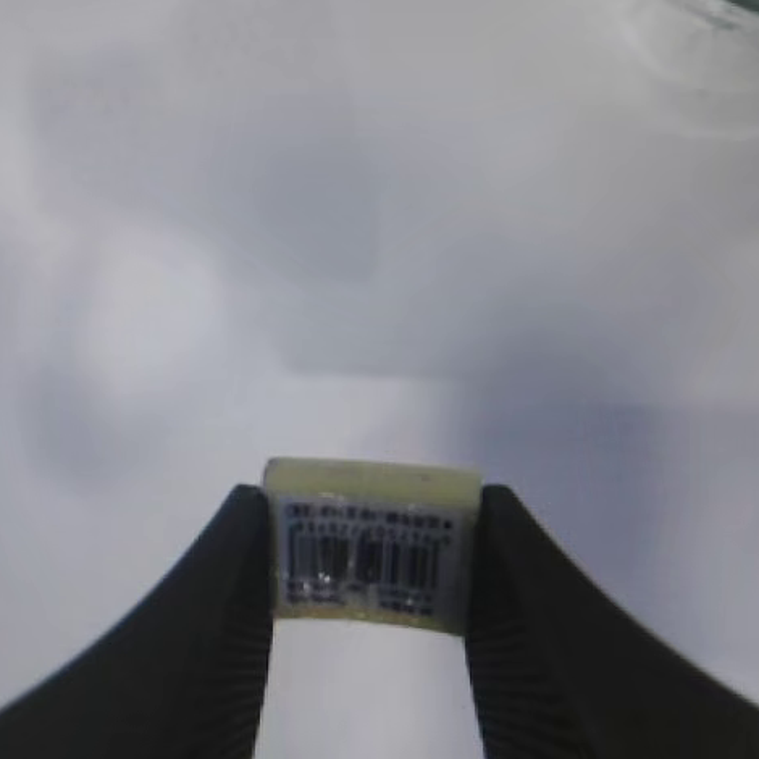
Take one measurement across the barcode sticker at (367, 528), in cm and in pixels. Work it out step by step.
True size ≈ 2.2 cm
Edges: (359, 619), (374, 464)
Apparent size = sqrt((374 - 359)^2 + (619 - 464)^2) = 156 px
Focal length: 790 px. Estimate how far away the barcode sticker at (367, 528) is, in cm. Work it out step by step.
Distance from the camera = focal length * true size / apparent size = 790 * 2.2 / 156 = 11.1 cm
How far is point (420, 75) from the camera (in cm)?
14.9
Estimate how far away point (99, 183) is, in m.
0.160
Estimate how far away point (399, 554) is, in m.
0.111
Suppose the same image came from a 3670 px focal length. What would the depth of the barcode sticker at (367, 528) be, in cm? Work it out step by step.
Distance from the camera = focal length * true size / apparent size = 3670 * 2.2 / 156 = 51.8 cm
